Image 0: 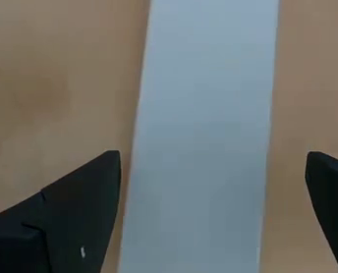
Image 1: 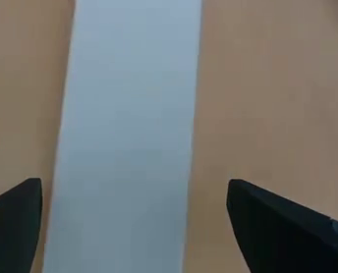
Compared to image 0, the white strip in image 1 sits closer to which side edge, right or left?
left
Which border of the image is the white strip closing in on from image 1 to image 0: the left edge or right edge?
right edge
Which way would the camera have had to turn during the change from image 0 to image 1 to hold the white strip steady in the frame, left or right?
left
